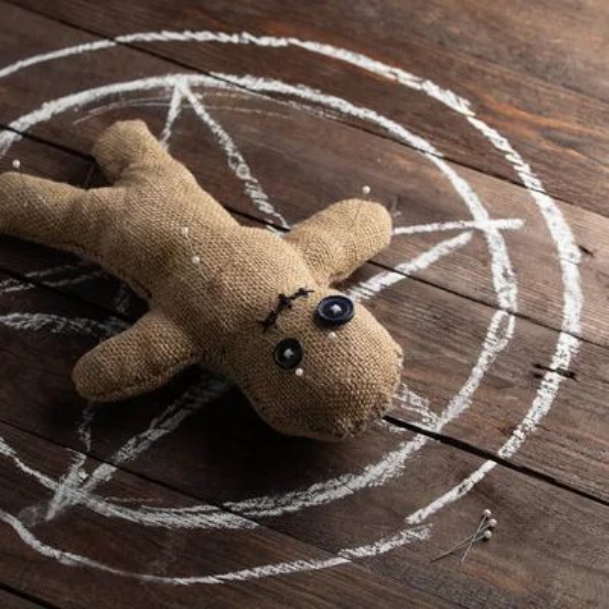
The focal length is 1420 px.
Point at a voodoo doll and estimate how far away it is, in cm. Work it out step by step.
Location: (216, 288)
Edges: (0, 175), (396, 382)
Size in the image = √((396 - 0)² + (382 - 175)²) = 447 px
Actual size ≈ 16.0 cm
Depth = focal length × actual size / size in the image = 1420 × 16.0 / 447 = 50.8 cm
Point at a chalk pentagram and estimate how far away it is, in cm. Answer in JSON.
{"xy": [204, 392], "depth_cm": 53.2}
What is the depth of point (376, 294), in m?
0.555
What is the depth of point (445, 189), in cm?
58.0
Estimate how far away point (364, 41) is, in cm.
61.7
